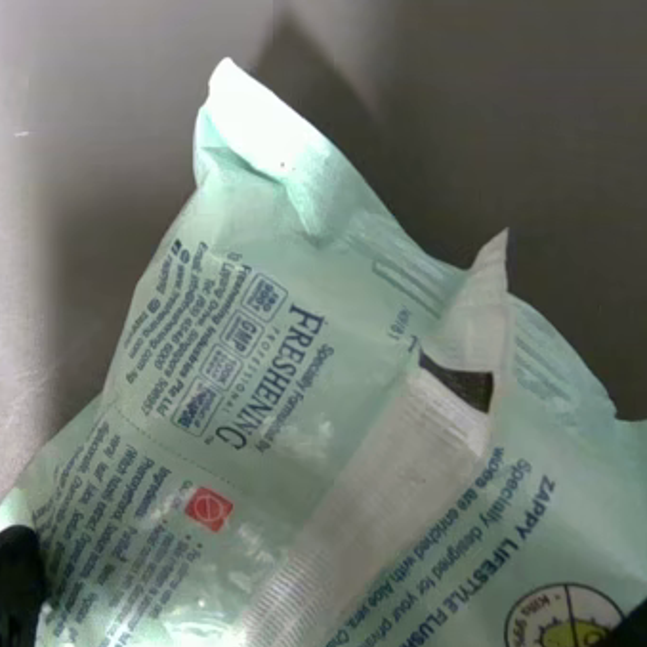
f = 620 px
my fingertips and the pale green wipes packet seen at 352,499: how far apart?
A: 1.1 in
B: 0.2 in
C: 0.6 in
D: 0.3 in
A
